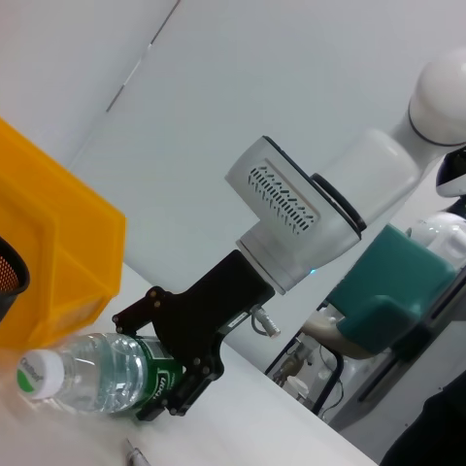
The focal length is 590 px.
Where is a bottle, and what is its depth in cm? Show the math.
Pixel: (100, 373)
Endpoints: (96, 413), (103, 334)
Apparent span = √((103 − 96)² + (413 − 334)²) = 79 px
Actual span ≈ 5.7 cm
Depth = focal length × actual span / apparent span = 590 × 5.7 / 79 = 42.6 cm
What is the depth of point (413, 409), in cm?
194.4
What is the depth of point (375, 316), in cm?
132.5
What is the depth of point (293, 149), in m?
0.782
